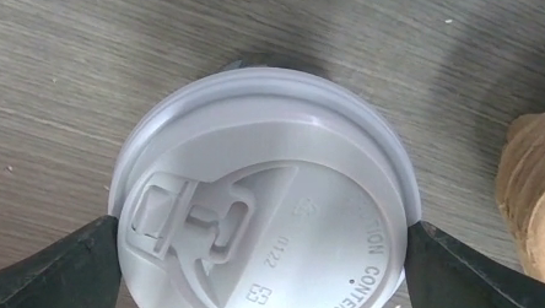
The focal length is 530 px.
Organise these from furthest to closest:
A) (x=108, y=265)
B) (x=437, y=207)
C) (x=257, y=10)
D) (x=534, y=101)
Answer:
(x=437, y=207) > (x=534, y=101) > (x=257, y=10) > (x=108, y=265)

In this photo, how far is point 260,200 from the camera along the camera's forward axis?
135mm

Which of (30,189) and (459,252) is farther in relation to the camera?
(30,189)

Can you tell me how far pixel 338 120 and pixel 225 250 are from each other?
45 mm

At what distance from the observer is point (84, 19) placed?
21.7cm

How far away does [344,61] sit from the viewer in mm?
230

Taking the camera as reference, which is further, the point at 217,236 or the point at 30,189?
the point at 30,189

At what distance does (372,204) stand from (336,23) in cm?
10.9

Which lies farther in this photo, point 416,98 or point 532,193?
point 416,98

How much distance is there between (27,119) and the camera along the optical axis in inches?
9.22

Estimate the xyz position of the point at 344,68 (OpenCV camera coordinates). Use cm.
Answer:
(3.1, -3.7, 23.1)

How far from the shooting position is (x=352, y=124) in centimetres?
13.6

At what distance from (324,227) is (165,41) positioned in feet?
0.400

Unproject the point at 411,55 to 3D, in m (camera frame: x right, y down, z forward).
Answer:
(0.060, -0.042, 0.230)

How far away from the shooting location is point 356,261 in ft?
0.468

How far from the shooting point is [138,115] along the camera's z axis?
236 mm

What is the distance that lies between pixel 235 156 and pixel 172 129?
0.66 inches

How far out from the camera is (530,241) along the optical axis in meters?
0.186

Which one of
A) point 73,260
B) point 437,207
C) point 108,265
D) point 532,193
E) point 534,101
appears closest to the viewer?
point 73,260

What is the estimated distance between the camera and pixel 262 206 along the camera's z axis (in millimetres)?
136

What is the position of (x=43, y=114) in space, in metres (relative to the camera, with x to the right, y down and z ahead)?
(-0.101, -0.017, 0.234)

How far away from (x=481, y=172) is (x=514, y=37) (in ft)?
0.213

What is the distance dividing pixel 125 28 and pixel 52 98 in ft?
0.151
